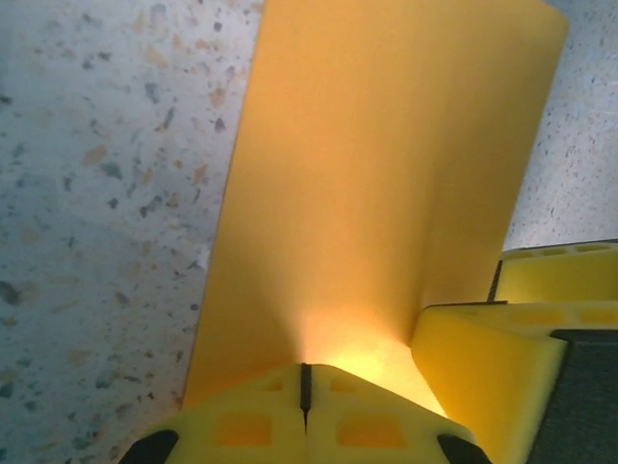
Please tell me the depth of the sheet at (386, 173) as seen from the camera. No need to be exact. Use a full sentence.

The depth of the sheet at (386, 173) is 10 cm.

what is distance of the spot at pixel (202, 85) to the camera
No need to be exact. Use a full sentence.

Looking through the camera, the spot at pixel (202, 85) is about 6 cm away.

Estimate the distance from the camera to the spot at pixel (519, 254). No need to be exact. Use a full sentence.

Relative to the camera, the spot at pixel (519, 254) sits at a depth of 15 cm.

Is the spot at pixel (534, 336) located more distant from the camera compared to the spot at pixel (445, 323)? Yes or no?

no

